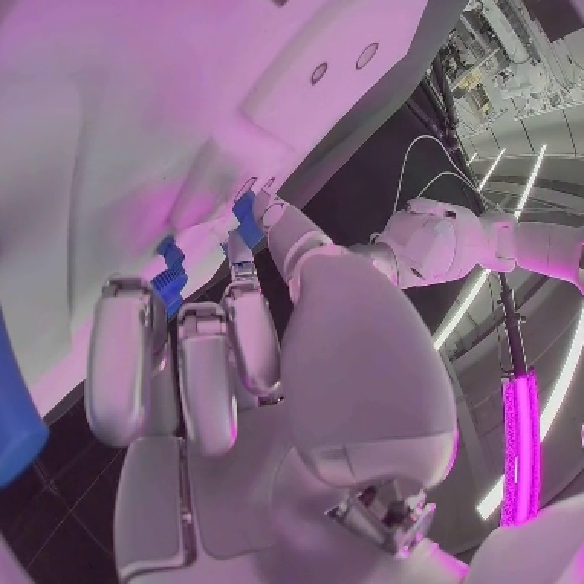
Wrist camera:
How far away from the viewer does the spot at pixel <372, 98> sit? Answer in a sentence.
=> The camera depth at the spot at pixel <372, 98> is 22.1 centimetres.
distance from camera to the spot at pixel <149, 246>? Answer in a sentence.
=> Measured from the camera, the spot at pixel <149, 246> is 11.0 centimetres away.
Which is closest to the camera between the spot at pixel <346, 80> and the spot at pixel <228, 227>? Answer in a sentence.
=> Weighing the spot at pixel <346, 80> against the spot at pixel <228, 227> for camera distance, the nearer is the spot at pixel <346, 80>.
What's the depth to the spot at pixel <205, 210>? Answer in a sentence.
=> The image puts the spot at pixel <205, 210> at a depth of 12.5 centimetres.
